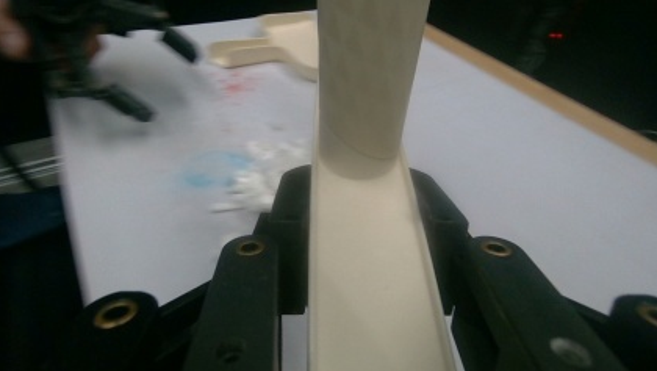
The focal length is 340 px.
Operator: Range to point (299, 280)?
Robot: 7.8 cm
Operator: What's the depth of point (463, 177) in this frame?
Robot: 30.6 cm
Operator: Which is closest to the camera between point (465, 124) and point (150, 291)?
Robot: point (150, 291)
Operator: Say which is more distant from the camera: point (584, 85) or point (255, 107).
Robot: point (584, 85)
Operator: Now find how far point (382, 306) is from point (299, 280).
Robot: 2.0 cm
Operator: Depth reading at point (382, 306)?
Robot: 7.1 cm
